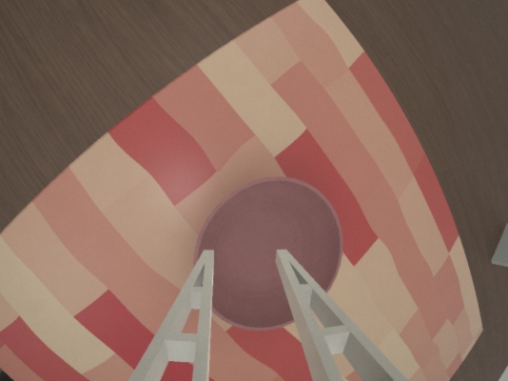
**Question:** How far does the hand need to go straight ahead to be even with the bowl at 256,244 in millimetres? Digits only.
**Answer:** 128

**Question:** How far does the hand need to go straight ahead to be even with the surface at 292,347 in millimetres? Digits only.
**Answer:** 115

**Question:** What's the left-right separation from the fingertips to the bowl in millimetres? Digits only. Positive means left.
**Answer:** -21

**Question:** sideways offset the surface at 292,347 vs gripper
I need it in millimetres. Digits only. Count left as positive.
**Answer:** -66

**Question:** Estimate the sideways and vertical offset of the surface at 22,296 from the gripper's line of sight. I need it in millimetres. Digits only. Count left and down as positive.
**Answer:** +198, +101

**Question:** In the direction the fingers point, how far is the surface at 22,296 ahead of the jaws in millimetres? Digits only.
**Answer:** 72

